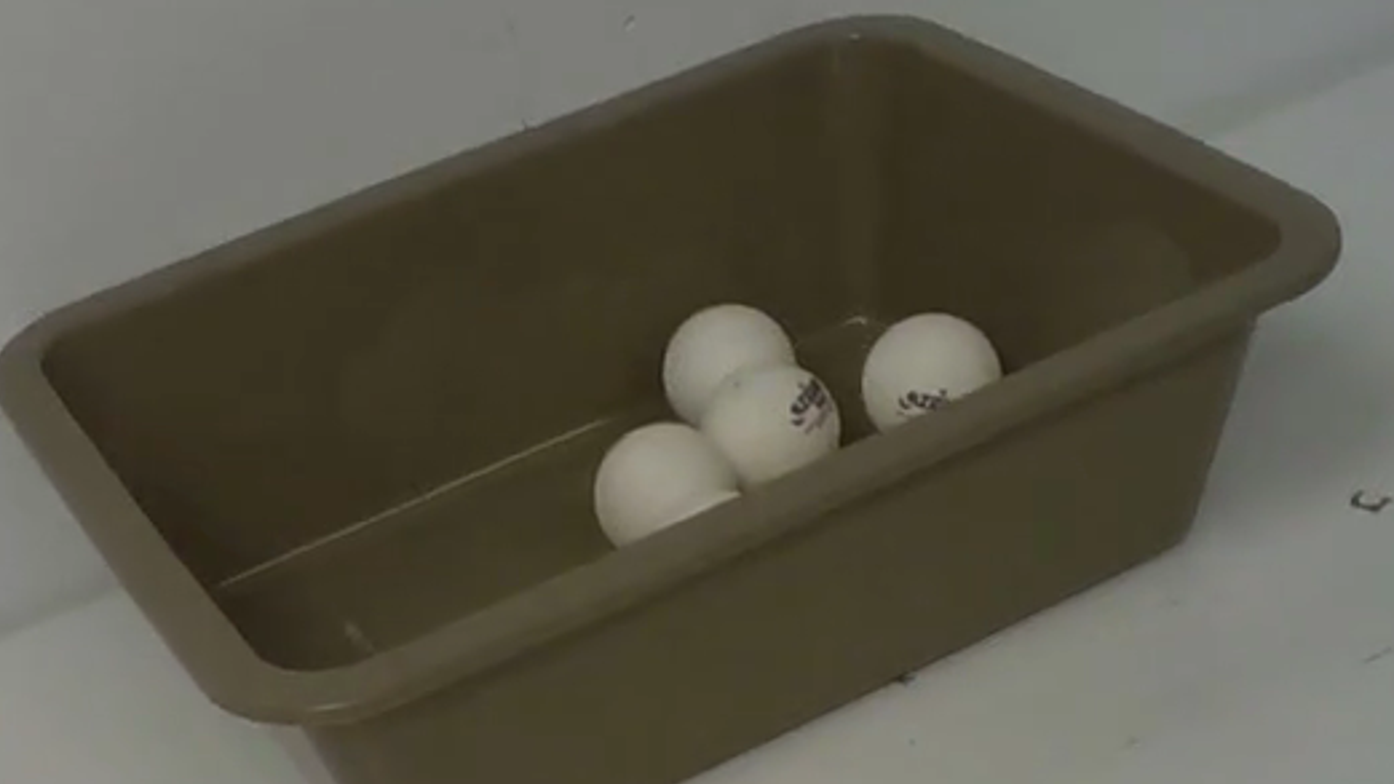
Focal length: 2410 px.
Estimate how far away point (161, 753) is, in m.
0.653
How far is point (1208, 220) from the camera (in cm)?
61.9
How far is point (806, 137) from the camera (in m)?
0.736
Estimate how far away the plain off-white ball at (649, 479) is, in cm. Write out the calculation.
Physical span ≈ 3.7 cm
Edges: (593, 505), (715, 449)
Apparent span = √((715 − 593)² + (505 − 449)²) = 134 px
Distance = focal length × physical span / apparent span = 2410 × 3.7 / 134 = 66.5 cm
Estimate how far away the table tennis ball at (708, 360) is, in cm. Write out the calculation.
Physical span ≈ 3.8 cm
Edges: (665, 389), (772, 319)
Apparent span = √((772 − 665)² + (389 − 319)²) = 128 px
Distance = focal length × physical span / apparent span = 2410 × 3.8 / 128 = 71.5 cm
